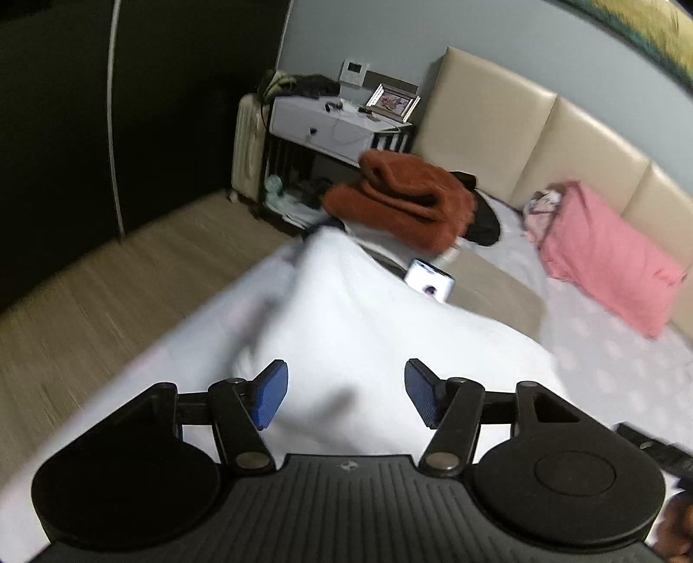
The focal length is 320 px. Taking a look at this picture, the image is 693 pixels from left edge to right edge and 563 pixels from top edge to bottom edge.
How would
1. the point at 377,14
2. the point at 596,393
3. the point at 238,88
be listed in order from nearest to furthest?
1. the point at 596,393
2. the point at 377,14
3. the point at 238,88

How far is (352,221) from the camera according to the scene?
1.661 ft

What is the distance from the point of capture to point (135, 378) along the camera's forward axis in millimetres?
338

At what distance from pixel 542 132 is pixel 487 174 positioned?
0.983 ft

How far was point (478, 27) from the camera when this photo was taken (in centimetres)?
89.4

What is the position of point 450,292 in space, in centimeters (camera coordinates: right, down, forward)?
(17.3, 0.6, 53.6)

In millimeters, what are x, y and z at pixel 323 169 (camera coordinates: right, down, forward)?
(-136, -623, 1599)

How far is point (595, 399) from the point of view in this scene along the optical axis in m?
0.51

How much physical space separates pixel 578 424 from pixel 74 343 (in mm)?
1156

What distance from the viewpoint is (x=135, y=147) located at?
3.147 ft

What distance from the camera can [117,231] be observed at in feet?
3.53

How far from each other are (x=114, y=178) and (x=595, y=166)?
185.1 centimetres

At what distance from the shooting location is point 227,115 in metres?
1.29

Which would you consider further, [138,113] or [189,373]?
[138,113]

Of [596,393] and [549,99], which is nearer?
[596,393]

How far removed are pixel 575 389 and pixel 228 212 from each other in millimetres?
1491

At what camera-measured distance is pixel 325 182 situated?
1.56 meters

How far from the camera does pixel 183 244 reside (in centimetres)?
119.1

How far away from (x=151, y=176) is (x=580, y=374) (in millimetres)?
1596

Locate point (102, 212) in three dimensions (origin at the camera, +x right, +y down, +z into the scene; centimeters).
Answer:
(-97.2, -30.2, 96.8)

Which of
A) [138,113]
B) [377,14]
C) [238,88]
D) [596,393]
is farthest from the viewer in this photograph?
[238,88]

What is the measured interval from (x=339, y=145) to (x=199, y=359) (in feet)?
3.05

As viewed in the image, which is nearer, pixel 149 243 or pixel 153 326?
pixel 153 326
